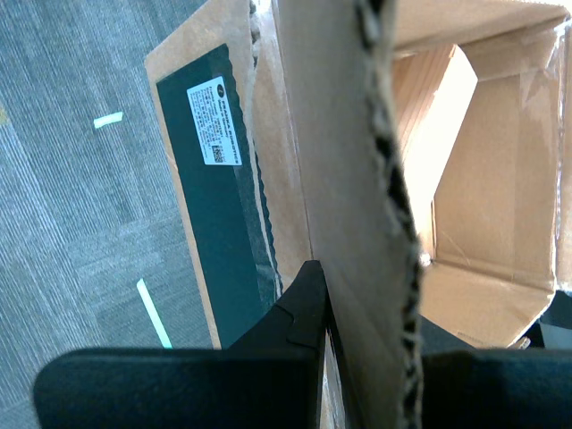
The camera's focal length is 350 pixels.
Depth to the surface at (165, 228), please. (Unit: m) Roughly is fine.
0.30 m
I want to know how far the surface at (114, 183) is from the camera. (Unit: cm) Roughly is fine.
28 cm
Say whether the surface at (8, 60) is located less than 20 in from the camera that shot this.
Yep
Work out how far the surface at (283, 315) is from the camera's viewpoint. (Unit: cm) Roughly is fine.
7 cm
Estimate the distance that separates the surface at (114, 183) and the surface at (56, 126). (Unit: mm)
58 mm
